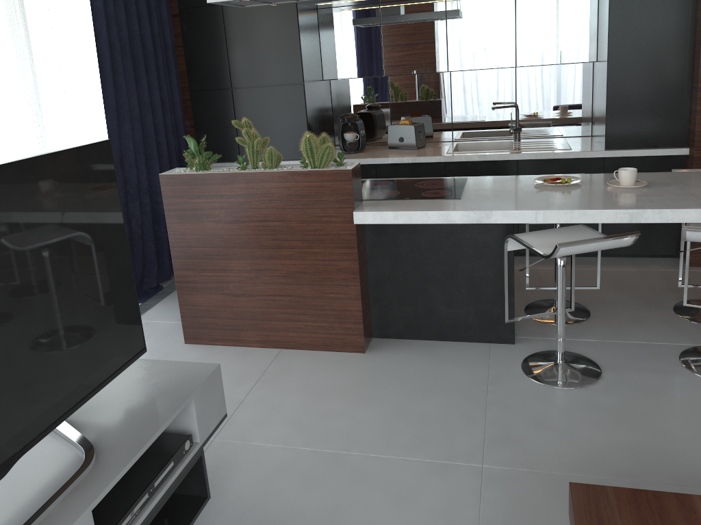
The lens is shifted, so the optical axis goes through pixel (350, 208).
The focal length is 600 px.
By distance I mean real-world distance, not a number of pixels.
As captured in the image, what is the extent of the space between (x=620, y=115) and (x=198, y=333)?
2.96 metres

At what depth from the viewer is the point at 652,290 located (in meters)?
3.61

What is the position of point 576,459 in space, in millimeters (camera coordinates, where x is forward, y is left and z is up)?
(2195, -819, -913)

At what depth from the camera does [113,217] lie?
5.99ft

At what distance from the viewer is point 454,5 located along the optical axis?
175 inches

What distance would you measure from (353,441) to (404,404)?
0.33m

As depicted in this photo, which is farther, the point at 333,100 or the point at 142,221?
the point at 333,100

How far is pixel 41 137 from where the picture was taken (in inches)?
129

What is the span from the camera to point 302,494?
212cm

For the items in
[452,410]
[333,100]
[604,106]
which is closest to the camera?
[452,410]

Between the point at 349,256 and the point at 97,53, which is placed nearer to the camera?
the point at 349,256

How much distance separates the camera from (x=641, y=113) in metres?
3.89

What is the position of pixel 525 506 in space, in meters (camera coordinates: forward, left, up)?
(1.99, -0.58, -0.98)

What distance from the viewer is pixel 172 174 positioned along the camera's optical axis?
3.12 meters

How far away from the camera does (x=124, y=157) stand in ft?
13.1

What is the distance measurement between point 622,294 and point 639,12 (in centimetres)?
174

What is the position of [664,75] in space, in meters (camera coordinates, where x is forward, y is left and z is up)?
(3.80, -1.97, 0.84)

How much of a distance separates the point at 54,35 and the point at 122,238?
2.08 metres

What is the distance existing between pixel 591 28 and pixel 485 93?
0.88 metres

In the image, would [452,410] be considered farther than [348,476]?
Yes

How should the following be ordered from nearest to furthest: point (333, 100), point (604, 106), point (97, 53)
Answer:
point (97, 53)
point (604, 106)
point (333, 100)

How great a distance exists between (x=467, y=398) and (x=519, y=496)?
0.62 metres

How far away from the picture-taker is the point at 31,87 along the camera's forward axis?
3.22 m
